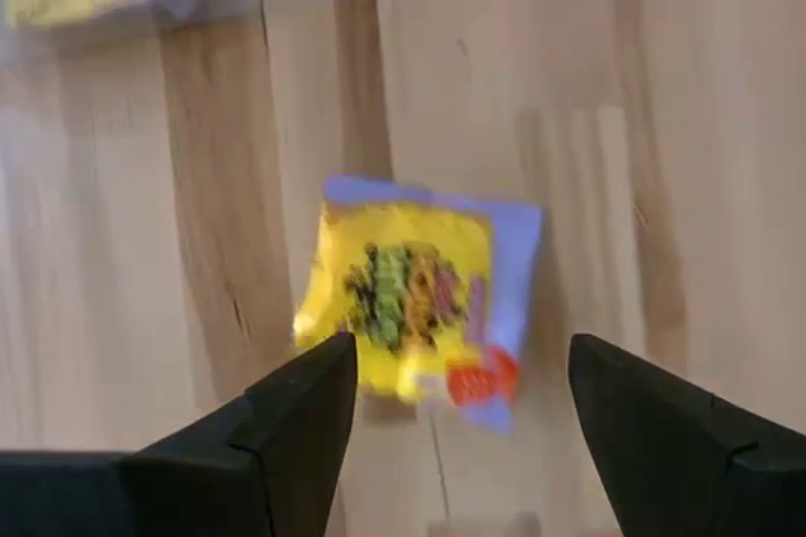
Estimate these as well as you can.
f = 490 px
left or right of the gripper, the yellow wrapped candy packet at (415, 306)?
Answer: Left
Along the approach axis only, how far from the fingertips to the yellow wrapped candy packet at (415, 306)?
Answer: About 6 cm
